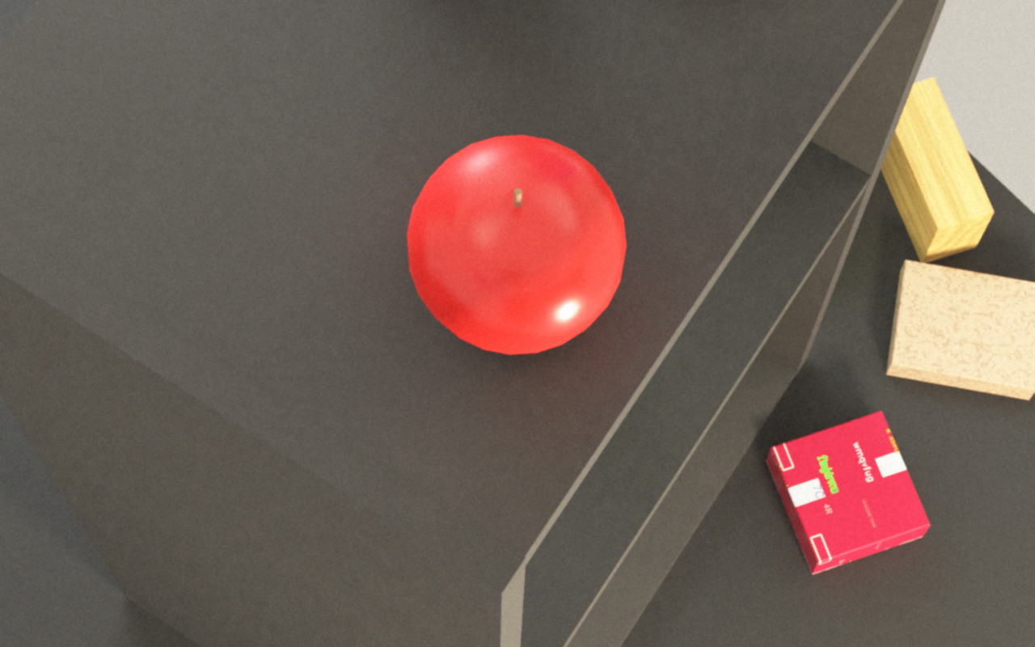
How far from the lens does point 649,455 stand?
3.664ft

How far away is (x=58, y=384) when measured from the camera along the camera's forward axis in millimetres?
942

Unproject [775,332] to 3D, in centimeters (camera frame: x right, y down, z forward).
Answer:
(16.3, 0.6, 142.3)

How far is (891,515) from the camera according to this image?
55.30 inches

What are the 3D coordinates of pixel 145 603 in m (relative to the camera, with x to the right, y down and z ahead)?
(-0.228, 0.172, 1.382)

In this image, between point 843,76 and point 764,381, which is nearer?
point 843,76

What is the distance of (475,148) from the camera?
78.0 cm

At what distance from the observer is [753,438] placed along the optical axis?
4.732ft

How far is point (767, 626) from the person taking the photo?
4.620ft

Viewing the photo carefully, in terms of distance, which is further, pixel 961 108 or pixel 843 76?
pixel 961 108

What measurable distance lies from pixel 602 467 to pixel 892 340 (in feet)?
1.354

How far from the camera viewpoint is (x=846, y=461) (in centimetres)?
141.7

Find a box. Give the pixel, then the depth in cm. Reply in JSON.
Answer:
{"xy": [847, 492], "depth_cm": 141.0}

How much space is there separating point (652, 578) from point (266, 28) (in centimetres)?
63.1

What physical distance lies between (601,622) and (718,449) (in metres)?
0.136

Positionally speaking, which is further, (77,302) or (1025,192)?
(1025,192)

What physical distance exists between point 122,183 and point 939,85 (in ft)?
5.592

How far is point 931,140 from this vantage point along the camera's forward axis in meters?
1.465
